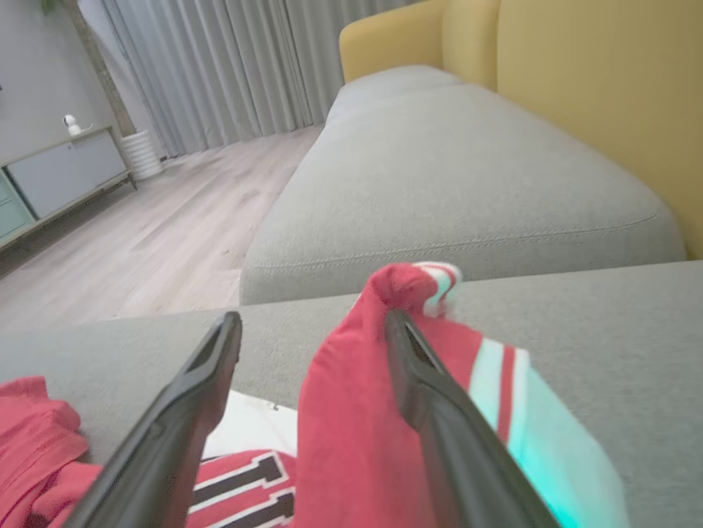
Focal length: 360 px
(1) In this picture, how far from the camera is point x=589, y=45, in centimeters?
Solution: About 68 cm.
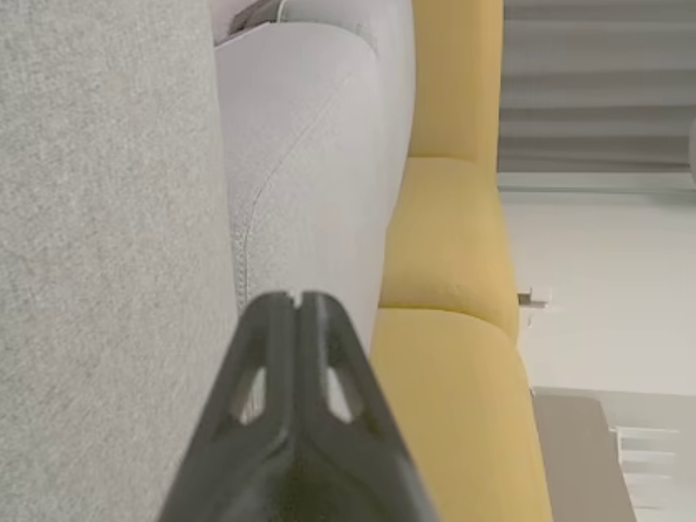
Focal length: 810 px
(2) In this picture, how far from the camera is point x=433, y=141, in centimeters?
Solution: About 287 cm.
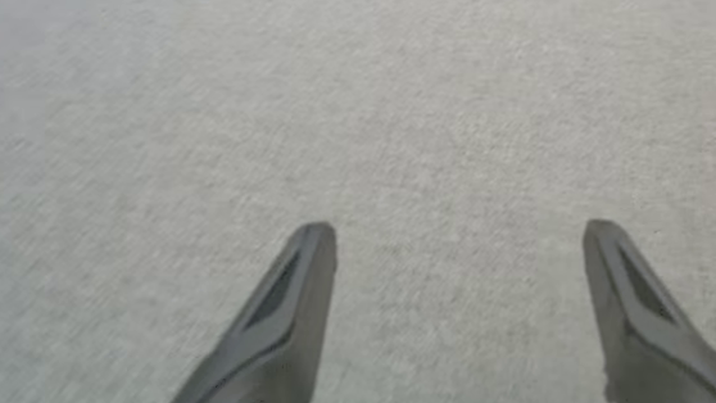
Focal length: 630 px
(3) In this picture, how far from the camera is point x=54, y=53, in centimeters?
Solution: About 27 cm.
